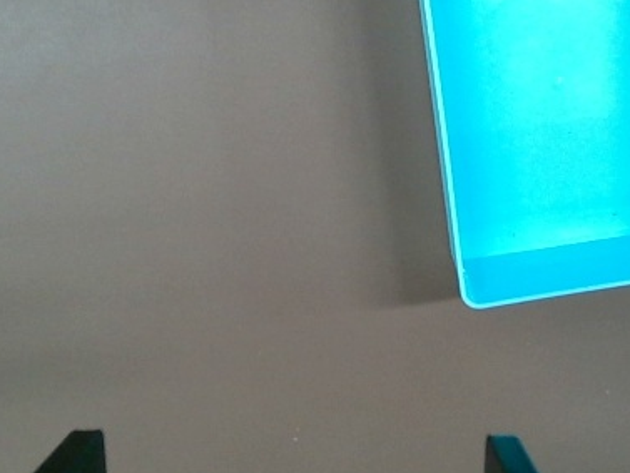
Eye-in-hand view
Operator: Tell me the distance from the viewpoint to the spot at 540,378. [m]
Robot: about 0.625 meters
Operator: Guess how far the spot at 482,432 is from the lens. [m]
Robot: about 0.641 meters
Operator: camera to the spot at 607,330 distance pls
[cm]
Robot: about 61.0 centimeters
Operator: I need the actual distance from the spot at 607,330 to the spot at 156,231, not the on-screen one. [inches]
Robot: about 17.2 inches
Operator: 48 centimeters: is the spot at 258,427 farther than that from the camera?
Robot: yes
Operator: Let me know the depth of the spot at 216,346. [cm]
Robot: about 63.1 centimeters
